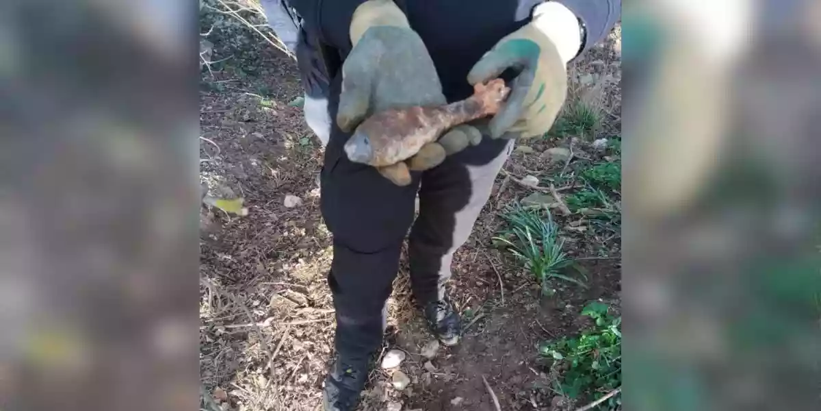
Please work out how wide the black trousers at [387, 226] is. 0.358 m
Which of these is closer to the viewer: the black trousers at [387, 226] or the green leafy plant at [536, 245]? the black trousers
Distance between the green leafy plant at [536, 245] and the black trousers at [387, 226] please 0.879 m
